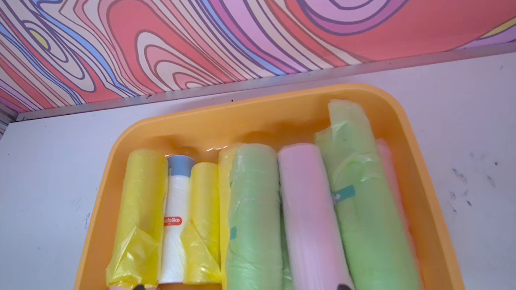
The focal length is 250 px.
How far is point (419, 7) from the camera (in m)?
0.320
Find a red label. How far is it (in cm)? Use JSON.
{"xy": [169, 220], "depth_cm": 29.9}
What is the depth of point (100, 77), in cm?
47.5
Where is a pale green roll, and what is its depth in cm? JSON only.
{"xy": [377, 246], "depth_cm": 19.1}
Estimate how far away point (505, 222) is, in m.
0.249
